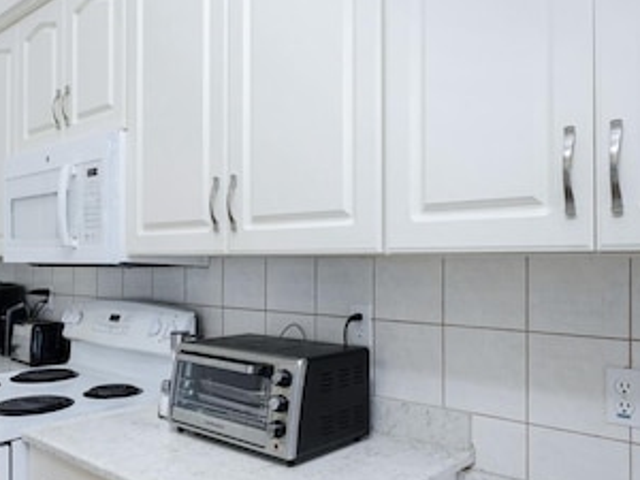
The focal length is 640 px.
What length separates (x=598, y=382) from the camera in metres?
1.26

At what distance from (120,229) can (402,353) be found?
0.86 metres

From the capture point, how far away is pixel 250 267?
6.29ft

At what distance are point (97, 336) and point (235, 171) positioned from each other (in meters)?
1.09

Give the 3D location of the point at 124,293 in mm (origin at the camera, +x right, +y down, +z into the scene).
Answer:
(-751, 208, 2404)

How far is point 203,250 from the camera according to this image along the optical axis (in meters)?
1.57

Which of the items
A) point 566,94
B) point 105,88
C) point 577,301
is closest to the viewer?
point 566,94

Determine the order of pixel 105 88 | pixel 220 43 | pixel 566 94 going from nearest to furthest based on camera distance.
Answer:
pixel 566 94 → pixel 220 43 → pixel 105 88

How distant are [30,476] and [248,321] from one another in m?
0.72

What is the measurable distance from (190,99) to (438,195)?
0.76m

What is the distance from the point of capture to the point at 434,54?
114 cm

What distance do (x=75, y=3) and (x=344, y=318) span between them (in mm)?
1323

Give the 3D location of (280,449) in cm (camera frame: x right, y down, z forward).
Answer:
(-8, 44, 131)

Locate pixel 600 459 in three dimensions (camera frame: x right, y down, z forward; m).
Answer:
(0.55, 0.43, 1.25)

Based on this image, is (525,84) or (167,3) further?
(167,3)

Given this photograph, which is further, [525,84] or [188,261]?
[188,261]

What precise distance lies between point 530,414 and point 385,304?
16.8 inches

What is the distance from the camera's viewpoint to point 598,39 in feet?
3.17

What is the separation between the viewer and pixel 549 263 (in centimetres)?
133

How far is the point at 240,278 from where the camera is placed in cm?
195

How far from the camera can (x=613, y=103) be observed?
95 cm

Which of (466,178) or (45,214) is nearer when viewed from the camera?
(466,178)

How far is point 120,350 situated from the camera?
86.6 inches
